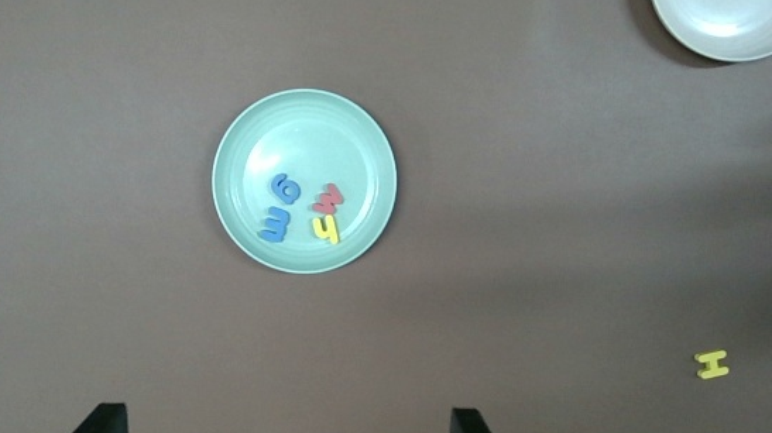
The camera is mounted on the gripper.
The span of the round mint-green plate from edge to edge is 7.8 inches.
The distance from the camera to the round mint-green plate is 23.7 inches.
